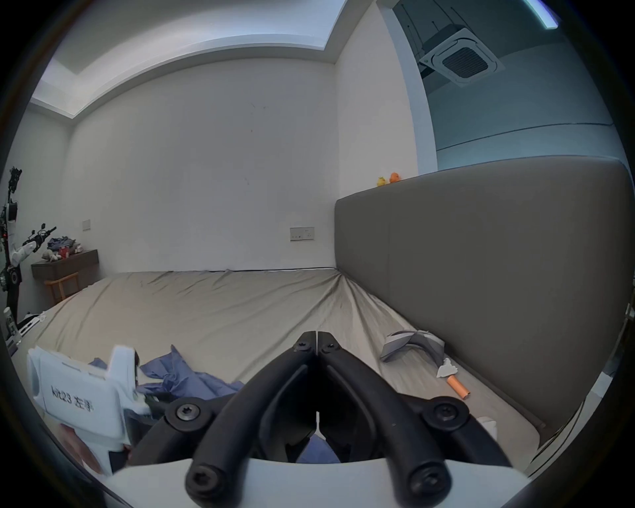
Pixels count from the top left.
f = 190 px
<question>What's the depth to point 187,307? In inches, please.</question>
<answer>26.9in</answer>
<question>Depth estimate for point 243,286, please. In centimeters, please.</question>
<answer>96.5cm</answer>
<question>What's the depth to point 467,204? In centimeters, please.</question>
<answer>32.6cm</answer>
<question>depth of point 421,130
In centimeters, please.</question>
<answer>53.6cm</answer>
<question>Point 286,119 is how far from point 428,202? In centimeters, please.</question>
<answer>123.8cm</answer>
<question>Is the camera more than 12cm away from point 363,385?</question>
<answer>no</answer>
